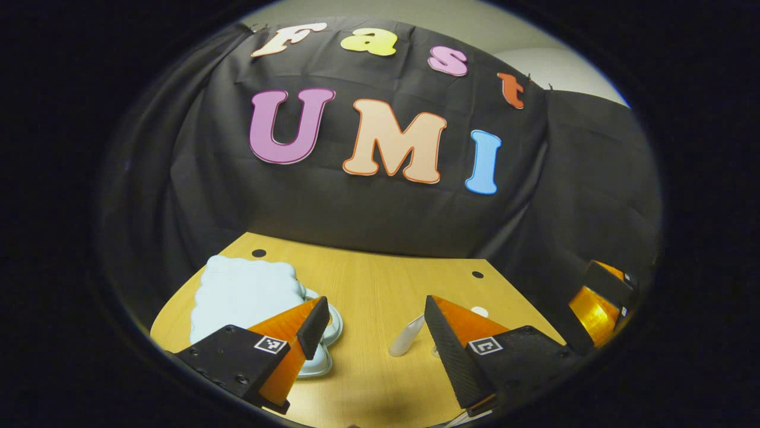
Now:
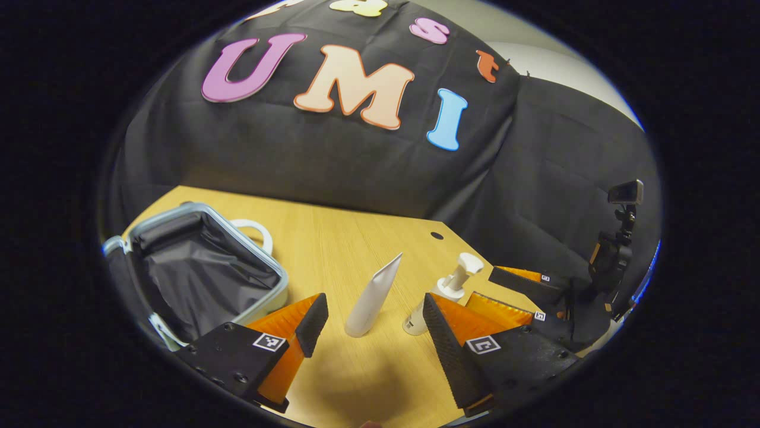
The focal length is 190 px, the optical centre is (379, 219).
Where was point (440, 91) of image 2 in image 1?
[473, 134]
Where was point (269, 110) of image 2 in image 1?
[321, 173]
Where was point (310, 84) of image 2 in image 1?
[353, 147]
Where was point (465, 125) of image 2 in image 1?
[501, 165]
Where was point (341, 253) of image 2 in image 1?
[392, 298]
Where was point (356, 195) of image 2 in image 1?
[406, 242]
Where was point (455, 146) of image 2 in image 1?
[493, 189]
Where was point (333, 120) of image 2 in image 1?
[380, 180]
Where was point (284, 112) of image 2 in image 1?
[335, 175]
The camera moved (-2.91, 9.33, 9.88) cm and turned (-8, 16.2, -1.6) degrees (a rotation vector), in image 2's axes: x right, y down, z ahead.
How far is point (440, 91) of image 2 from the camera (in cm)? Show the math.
In image 1: (473, 134)
Lens distortion: too large to triangulate
Depth ≈ 53.2 cm
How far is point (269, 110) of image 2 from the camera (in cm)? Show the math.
In image 1: (321, 173)
Lens distortion: too large to triangulate
Depth ≈ 38.5 cm
